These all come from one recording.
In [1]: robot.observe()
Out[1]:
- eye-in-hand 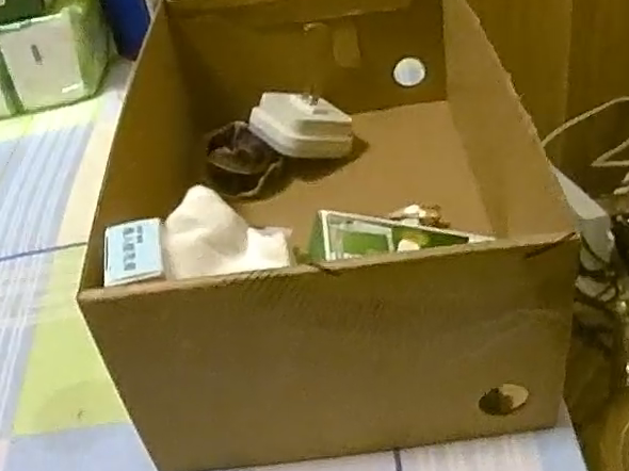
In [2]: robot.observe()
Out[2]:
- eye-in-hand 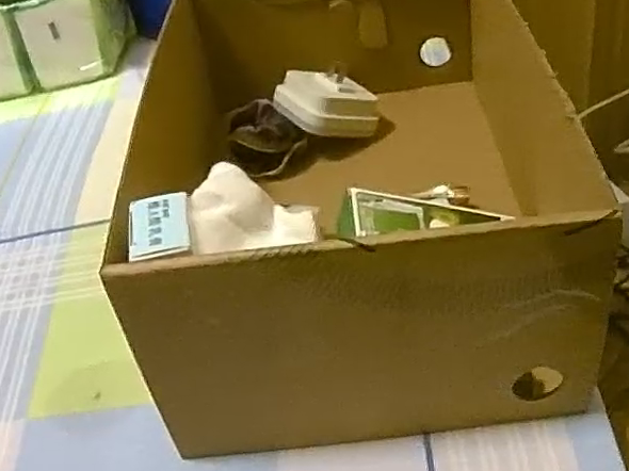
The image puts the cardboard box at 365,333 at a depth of 34.2 cm.
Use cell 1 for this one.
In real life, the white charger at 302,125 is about 7.8 cm long.
